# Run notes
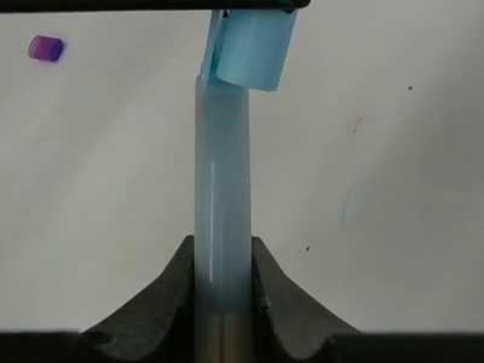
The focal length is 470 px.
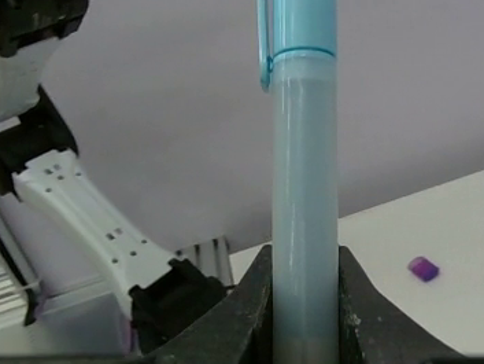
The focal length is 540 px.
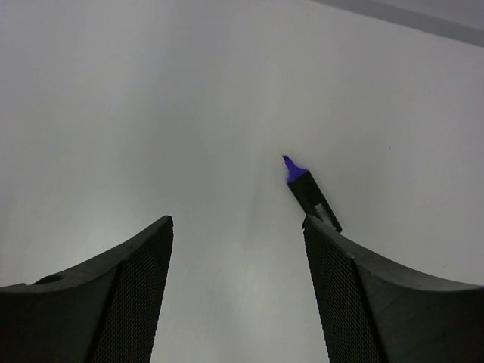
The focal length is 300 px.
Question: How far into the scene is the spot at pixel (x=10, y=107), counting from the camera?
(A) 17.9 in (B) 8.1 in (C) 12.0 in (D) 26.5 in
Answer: (C) 12.0 in

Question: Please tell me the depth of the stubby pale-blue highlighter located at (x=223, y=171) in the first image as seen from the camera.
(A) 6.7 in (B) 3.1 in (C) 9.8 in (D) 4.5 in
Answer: (D) 4.5 in

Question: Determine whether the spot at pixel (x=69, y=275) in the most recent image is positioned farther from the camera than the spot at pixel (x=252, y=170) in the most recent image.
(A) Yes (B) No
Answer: (B) No

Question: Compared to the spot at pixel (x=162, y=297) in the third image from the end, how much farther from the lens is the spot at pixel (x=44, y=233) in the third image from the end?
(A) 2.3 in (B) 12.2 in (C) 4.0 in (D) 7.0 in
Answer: (B) 12.2 in

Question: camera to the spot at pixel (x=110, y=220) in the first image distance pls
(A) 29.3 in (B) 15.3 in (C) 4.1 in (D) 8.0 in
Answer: (B) 15.3 in

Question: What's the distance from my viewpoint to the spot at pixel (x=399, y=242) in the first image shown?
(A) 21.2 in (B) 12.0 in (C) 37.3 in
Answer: (B) 12.0 in

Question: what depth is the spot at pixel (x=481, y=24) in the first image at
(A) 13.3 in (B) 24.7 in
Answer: (A) 13.3 in

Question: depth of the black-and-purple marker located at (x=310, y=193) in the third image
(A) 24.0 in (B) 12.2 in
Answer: (B) 12.2 in

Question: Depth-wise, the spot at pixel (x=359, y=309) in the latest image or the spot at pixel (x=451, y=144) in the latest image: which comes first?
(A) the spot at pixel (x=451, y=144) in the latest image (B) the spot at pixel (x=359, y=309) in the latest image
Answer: (B) the spot at pixel (x=359, y=309) in the latest image

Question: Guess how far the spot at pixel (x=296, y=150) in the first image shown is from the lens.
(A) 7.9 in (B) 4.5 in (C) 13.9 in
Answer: (C) 13.9 in

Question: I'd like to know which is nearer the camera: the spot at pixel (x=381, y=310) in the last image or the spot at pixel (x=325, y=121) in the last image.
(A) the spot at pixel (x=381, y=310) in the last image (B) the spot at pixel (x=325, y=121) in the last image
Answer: (A) the spot at pixel (x=381, y=310) in the last image

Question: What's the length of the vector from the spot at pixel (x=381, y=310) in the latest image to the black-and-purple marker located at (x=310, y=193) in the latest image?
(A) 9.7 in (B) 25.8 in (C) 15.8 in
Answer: (A) 9.7 in

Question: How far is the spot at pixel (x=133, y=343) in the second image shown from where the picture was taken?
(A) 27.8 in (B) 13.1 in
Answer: (A) 27.8 in

